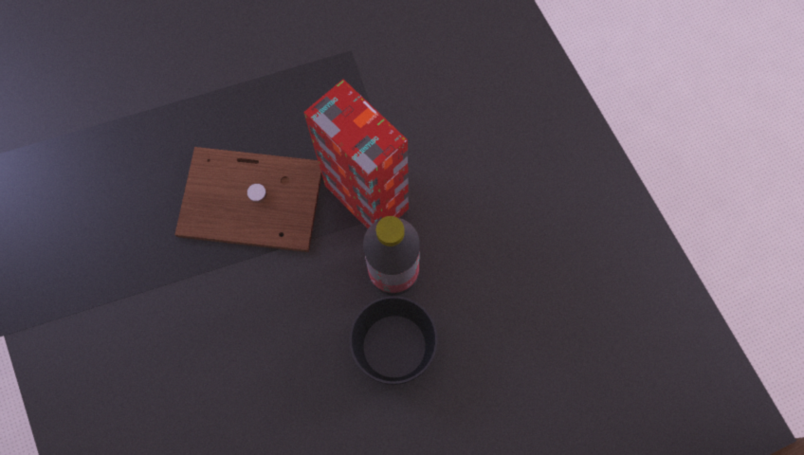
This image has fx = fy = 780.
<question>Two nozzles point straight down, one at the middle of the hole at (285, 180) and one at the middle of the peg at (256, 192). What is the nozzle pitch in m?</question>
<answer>0.04</answer>
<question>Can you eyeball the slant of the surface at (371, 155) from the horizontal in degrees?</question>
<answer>0</answer>
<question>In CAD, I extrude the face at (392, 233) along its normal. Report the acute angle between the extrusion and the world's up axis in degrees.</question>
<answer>0</answer>
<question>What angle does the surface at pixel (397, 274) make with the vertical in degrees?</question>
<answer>1</answer>
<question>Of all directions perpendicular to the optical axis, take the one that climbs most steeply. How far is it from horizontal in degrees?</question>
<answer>18</answer>
